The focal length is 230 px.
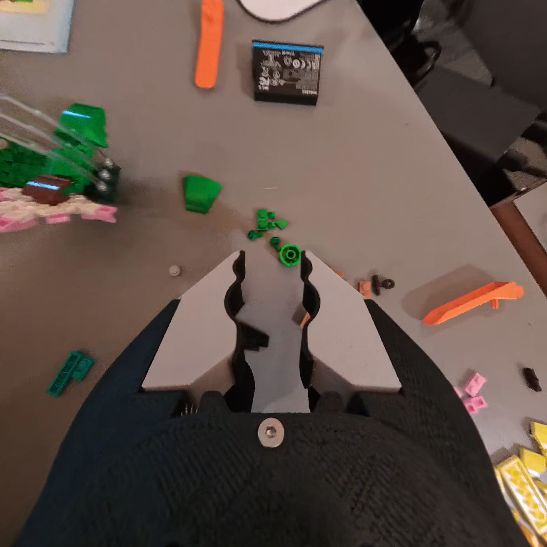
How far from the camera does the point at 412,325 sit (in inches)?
6.90

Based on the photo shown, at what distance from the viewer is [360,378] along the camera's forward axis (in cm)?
6.5

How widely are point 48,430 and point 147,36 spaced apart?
314 millimetres

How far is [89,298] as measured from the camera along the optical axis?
172mm

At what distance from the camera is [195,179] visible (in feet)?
0.56

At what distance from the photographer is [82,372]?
0.16 m

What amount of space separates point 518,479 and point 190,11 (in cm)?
43.9

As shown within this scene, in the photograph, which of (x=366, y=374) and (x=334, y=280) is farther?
(x=334, y=280)

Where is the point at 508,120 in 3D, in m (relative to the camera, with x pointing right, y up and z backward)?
(0.200, 0.130, -0.195)

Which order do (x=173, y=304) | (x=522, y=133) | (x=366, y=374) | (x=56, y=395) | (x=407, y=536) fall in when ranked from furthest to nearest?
1. (x=522, y=133)
2. (x=56, y=395)
3. (x=173, y=304)
4. (x=366, y=374)
5. (x=407, y=536)

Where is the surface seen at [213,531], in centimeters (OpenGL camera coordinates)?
(-1.0, -4.3, -3.8)

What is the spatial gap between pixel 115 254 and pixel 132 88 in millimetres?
136

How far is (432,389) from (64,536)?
0.269ft

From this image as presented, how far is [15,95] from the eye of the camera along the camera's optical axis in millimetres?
184

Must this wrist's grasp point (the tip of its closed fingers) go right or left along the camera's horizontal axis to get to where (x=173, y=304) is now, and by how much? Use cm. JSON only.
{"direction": "left", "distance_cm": 4.0}

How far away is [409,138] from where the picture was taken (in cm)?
18.8

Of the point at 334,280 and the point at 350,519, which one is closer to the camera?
the point at 350,519

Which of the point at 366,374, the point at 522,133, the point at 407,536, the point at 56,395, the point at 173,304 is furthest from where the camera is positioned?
the point at 522,133

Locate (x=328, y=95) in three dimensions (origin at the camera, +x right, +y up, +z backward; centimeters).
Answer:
(4.6, 14.7, -19.0)

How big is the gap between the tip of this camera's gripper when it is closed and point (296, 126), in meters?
0.11

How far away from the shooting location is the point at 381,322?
83mm

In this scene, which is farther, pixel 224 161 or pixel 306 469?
pixel 224 161

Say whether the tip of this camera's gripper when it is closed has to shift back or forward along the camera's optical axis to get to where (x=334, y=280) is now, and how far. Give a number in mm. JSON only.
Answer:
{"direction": "back", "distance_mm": 47}

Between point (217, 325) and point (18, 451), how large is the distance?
20.8 cm

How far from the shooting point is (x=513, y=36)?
7.68 inches

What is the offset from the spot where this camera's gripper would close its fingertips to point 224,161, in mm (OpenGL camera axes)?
(-39, 76, -30)

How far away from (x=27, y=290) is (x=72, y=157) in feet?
0.36
